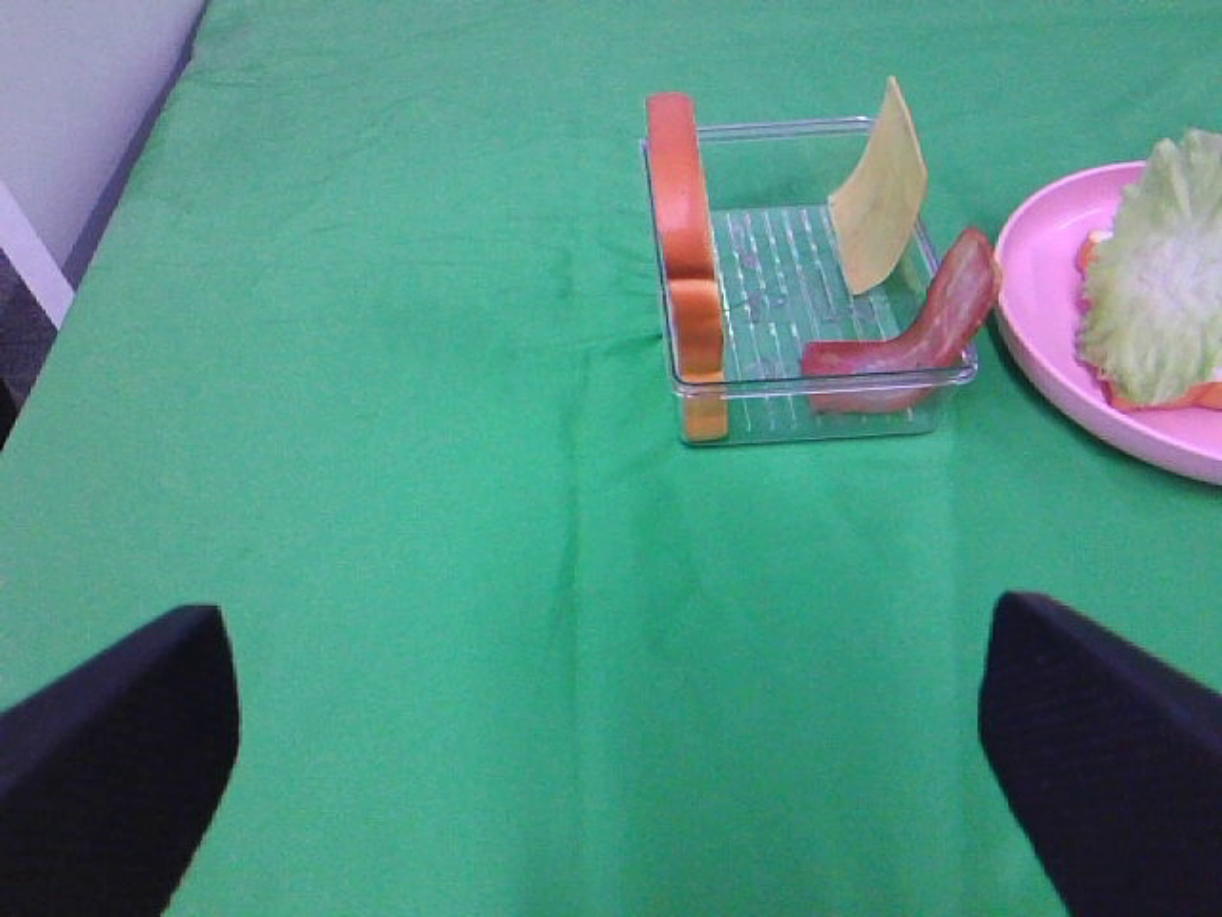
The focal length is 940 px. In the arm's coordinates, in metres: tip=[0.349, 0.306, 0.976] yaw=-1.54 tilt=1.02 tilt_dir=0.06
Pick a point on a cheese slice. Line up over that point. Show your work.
Cheese slice: pixel (875, 205)
Going straight down, the gripper lands: below the image
Offset right in the image ≈ 0.138 m
Offset up in the image ≈ 0.340 m
Image right, in the arm's axes = (cos(yaw), sin(yaw)) = (cos(-1.54), sin(-1.54)) = (0.031, -1.000)
Image up, in the arm's axes = (-sin(yaw), cos(yaw)) = (1.000, 0.031)
Move = offset right * image right + offset up * image up = 0.138 * (0.031, -1.000) + 0.340 * (1.000, 0.031) = (0.344, -0.127) m
Goal = tip + move = (0.349, 0.306) + (0.344, -0.127) = (0.693, 0.179) m
Length of the move = sqrt(0.344^2 + (-0.127)^2) = 0.367 m
Lined up before the move (within 0.02 m)? 0.367 >= 0.02, so no
